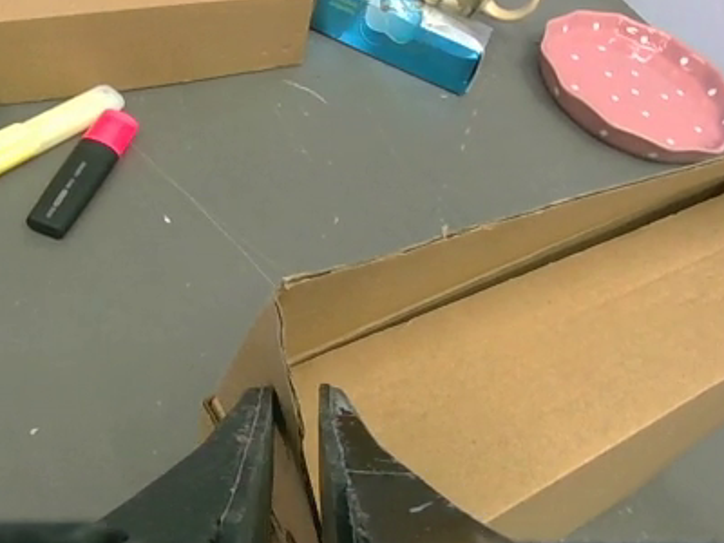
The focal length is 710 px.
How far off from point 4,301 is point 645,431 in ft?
1.05

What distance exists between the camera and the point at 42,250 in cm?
39.6

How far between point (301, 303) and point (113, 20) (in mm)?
373

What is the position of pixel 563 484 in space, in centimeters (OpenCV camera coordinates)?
(5.6, 6.0, 20.1)

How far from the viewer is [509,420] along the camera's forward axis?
0.20 metres

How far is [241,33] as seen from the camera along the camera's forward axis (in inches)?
20.58

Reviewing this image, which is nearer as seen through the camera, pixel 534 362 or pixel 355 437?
pixel 355 437

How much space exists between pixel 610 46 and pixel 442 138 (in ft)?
0.84

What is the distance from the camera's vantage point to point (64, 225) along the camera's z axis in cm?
39.9

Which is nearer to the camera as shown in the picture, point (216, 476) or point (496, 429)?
point (216, 476)

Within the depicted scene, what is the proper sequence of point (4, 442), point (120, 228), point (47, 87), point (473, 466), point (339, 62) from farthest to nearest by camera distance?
point (339, 62)
point (47, 87)
point (120, 228)
point (4, 442)
point (473, 466)

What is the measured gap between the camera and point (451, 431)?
18.7 centimetres

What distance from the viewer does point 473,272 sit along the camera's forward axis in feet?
0.69

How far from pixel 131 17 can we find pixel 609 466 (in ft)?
1.32

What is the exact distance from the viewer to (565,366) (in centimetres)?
21.4

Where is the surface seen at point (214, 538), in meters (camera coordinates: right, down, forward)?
(-0.015, 0.028, 0.070)

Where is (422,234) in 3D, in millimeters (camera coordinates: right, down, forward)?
(41, -25, 496)

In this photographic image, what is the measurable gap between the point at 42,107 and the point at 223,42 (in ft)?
0.45

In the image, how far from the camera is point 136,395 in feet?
1.18

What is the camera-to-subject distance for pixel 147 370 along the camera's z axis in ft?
1.21

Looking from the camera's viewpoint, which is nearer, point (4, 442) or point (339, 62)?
point (4, 442)

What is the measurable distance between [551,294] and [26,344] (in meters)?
0.27

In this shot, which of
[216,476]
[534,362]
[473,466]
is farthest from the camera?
[534,362]
